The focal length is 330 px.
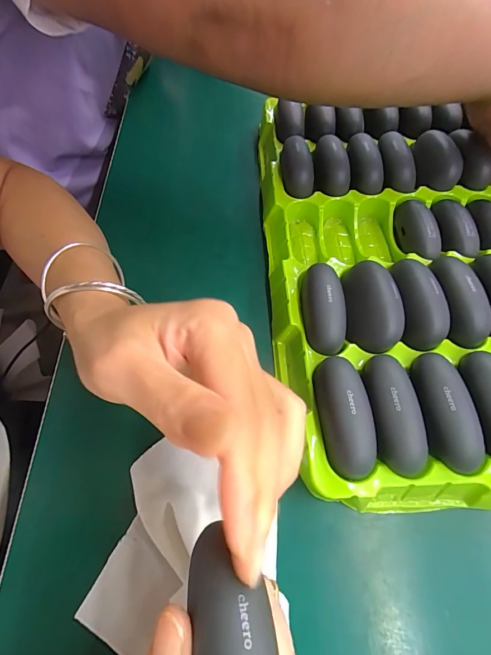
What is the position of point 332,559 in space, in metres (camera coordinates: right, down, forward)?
(0.048, 0.129, 0.185)

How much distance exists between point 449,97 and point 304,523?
0.298m

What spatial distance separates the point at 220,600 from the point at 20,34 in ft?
1.526

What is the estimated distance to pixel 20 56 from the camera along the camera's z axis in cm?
33.4

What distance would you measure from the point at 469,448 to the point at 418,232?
16.3cm

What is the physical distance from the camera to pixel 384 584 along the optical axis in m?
0.179

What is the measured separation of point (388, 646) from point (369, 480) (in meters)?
0.079

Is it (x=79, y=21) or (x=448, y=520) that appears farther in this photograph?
(x=79, y=21)

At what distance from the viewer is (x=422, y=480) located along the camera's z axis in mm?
180

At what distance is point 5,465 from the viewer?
0.352 meters

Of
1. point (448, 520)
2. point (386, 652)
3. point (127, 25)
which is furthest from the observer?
point (127, 25)

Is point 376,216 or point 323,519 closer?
point 323,519

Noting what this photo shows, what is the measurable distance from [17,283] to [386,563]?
1188 millimetres

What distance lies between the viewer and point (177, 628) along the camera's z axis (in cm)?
10.9

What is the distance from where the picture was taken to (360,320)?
22.1 centimetres

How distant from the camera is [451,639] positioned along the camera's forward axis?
0.168 metres

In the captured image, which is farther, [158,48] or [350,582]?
[158,48]

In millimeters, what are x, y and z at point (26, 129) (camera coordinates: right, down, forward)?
(-262, -238, 400)

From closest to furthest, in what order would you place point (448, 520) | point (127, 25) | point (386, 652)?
point (386, 652)
point (448, 520)
point (127, 25)

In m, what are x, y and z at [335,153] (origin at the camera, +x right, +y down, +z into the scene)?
(0.077, -0.150, 0.287)

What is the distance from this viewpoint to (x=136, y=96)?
0.428 m

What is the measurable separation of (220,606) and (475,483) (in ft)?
0.489

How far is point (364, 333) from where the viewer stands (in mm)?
218
